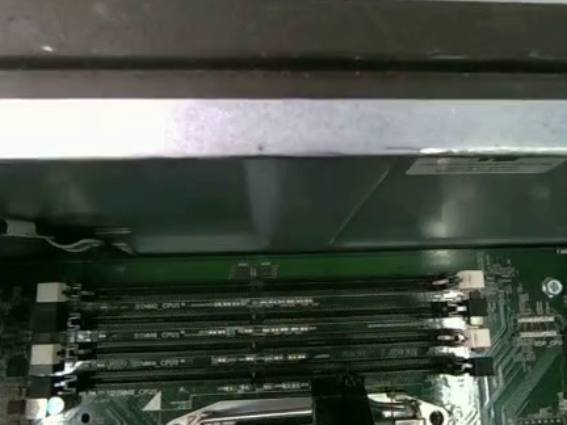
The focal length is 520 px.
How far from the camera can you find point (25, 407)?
0.615ft

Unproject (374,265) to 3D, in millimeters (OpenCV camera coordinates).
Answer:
(35, 21, 202)

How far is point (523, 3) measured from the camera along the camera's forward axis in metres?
0.058

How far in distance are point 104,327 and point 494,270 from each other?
15.0 centimetres

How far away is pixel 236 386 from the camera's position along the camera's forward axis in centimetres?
19.1

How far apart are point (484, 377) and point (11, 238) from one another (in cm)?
17.3

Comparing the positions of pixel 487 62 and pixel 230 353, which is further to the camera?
pixel 230 353

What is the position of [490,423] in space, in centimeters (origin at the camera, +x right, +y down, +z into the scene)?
(7.7, 7.9, 19.3)

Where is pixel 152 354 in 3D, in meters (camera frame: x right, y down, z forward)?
(-0.047, 0.051, 0.192)

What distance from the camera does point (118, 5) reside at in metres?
0.056

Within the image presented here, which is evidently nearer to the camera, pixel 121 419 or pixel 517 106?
pixel 517 106

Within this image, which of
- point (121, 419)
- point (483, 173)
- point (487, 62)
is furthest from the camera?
point (121, 419)

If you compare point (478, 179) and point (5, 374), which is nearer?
point (478, 179)

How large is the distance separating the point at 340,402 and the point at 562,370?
0.117 meters

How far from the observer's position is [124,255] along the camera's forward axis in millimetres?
195

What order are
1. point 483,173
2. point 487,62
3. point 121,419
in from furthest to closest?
1. point 121,419
2. point 483,173
3. point 487,62

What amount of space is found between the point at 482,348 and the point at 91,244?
0.462ft

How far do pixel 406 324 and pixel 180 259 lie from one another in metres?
0.088

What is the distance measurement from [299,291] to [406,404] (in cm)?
5.6

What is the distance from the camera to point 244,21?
0.185 feet

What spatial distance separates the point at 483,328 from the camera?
0.603 ft

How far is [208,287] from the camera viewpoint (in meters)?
0.198

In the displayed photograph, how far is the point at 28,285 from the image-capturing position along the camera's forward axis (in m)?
0.197
